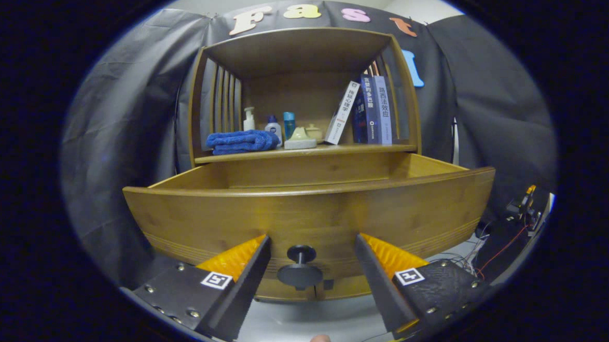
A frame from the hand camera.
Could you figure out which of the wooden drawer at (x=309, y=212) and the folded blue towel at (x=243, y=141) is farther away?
The folded blue towel.
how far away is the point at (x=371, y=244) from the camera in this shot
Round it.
0.12 m.
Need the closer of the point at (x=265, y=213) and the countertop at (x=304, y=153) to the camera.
The point at (x=265, y=213).
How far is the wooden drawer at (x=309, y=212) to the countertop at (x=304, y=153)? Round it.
0.22 m.
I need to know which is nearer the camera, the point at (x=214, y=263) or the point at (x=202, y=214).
The point at (x=214, y=263).
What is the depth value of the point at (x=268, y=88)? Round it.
0.64 m.
